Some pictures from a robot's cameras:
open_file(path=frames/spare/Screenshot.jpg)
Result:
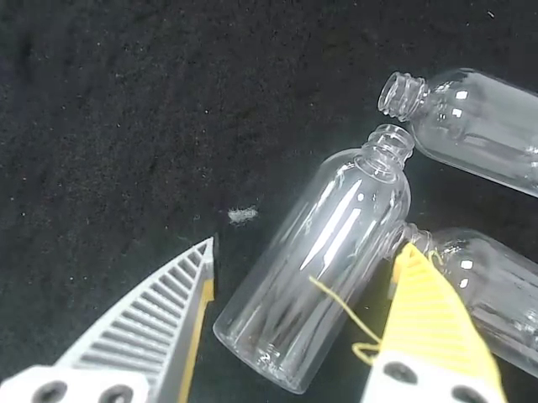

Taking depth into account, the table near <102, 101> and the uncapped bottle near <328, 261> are 13 centimeters apart.
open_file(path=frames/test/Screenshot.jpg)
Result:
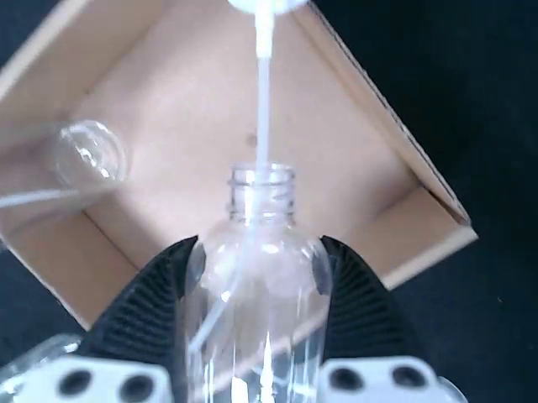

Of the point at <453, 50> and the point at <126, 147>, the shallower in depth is the point at <453, 50>.
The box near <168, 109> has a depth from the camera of 19 centimeters.
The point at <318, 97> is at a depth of 17 centimeters.
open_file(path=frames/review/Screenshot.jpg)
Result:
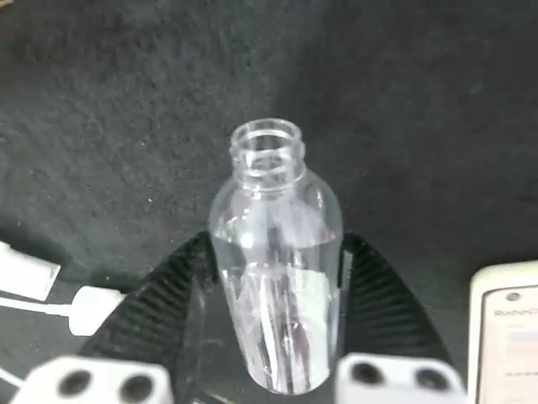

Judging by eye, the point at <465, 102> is 12 centimeters from the camera.
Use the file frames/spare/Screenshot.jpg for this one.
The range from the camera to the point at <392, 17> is 21 centimeters.
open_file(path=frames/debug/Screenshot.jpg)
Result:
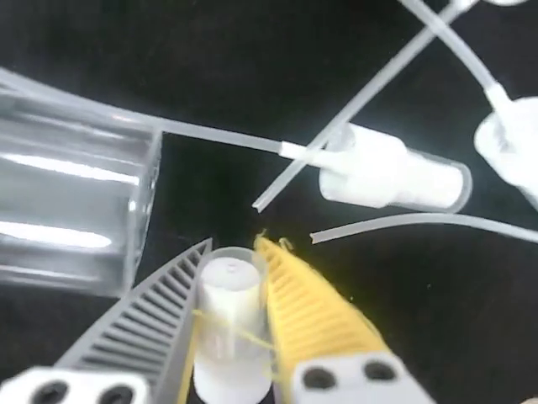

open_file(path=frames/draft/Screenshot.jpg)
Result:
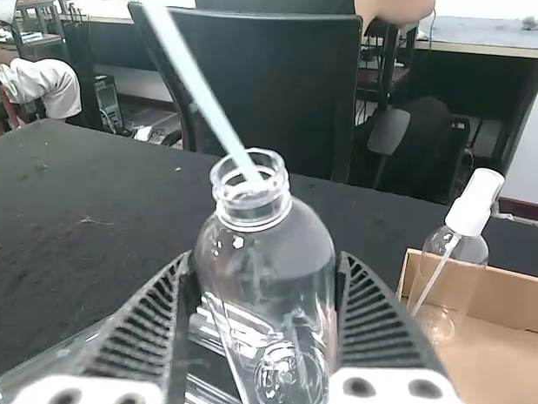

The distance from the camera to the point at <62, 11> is 160 centimeters.
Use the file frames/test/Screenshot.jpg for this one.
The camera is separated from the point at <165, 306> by 10 centimeters.
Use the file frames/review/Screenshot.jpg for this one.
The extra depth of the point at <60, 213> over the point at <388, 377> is 9 centimeters.
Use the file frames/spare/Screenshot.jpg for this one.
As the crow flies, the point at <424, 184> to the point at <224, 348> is 12 centimeters.
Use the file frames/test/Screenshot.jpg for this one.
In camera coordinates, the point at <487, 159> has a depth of 18 centimeters.
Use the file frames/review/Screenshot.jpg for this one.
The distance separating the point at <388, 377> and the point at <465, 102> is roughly 8 centimeters.
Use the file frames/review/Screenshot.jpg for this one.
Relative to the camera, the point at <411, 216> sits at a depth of 14 centimeters.
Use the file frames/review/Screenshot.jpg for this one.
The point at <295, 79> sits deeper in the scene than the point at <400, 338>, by 3 centimeters.
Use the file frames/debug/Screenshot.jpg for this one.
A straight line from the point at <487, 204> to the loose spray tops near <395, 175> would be 5 centimeters long.
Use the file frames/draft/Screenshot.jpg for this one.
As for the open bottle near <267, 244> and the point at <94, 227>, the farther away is the point at <94, 227>.
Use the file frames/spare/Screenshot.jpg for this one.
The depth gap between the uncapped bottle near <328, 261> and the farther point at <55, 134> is 3 centimeters.
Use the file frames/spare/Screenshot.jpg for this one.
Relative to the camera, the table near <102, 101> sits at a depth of 18 centimeters.
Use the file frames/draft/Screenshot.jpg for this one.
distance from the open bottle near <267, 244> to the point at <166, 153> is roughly 46 centimeters
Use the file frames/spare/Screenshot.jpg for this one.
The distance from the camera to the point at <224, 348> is 16 centimeters.
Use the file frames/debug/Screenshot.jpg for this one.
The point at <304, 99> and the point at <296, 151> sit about 2 centimeters from each other.
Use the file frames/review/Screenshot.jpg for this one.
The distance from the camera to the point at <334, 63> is 11 centimeters.
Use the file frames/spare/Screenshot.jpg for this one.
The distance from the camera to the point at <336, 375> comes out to 17 centimeters.
